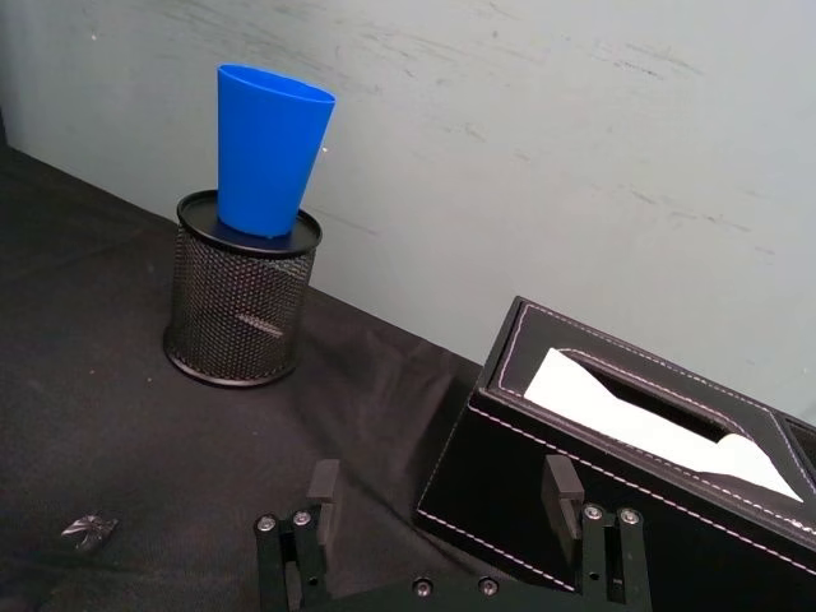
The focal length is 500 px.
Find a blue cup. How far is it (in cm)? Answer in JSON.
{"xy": [273, 115], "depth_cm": 24.7}
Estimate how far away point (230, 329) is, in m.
0.292
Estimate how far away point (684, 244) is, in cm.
62.0
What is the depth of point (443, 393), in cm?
37.5
